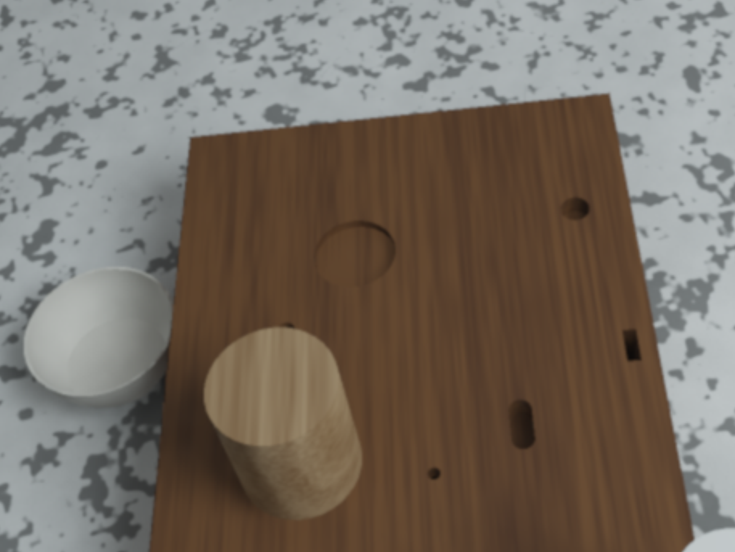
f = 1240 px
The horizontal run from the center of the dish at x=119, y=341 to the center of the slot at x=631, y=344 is 21.2 cm.
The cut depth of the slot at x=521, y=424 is 1.0 cm.
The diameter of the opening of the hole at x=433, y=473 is 0.5 cm.
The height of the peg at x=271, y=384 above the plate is 5.2 cm.
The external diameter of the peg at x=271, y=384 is 4.2 cm.
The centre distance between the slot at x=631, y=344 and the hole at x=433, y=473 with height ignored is 8.4 cm.
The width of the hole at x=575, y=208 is 1.1 cm.
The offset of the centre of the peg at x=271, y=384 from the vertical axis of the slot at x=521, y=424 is 7.7 cm.
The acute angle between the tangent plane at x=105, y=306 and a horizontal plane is 63 degrees.
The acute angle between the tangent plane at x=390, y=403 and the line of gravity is 90 degrees.
